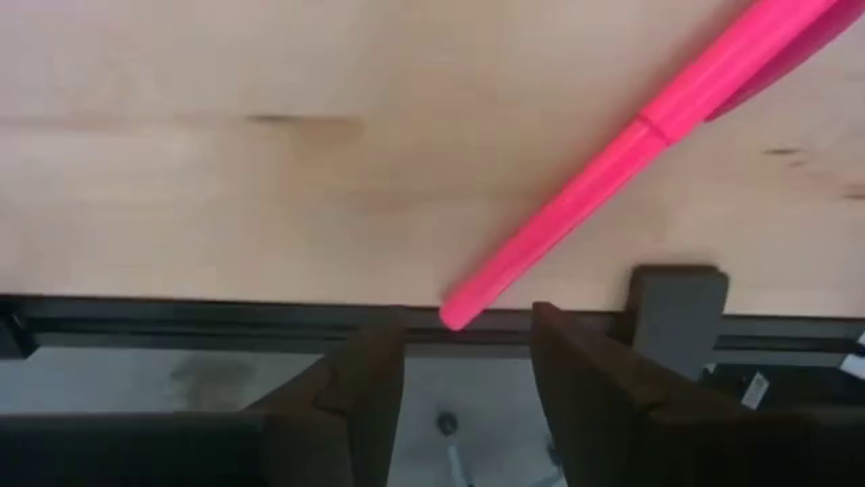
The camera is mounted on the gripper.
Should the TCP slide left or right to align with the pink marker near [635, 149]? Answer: Right
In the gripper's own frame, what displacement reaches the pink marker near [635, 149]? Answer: Right 41 mm; up 40 mm; forward 14 mm
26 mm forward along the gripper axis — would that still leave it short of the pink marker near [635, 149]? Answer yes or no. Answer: No
